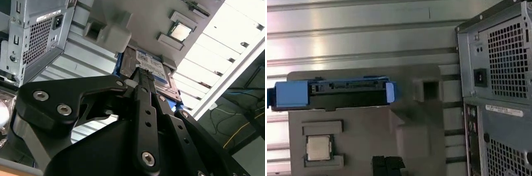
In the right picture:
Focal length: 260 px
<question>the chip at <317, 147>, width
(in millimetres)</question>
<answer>35 millimetres</answer>
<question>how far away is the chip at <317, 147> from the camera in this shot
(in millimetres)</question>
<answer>357 millimetres</answer>
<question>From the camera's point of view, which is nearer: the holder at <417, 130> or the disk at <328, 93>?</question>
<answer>the disk</answer>
